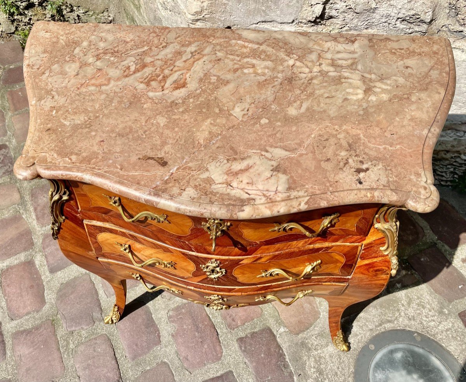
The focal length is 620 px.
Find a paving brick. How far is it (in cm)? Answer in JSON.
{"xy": [195, 336], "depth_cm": 193.0}
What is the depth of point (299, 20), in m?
1.829
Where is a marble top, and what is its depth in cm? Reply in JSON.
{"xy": [236, 116], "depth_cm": 134.2}
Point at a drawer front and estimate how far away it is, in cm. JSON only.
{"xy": [231, 230], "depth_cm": 131.6}
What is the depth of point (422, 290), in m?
2.006
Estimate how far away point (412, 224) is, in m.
2.168
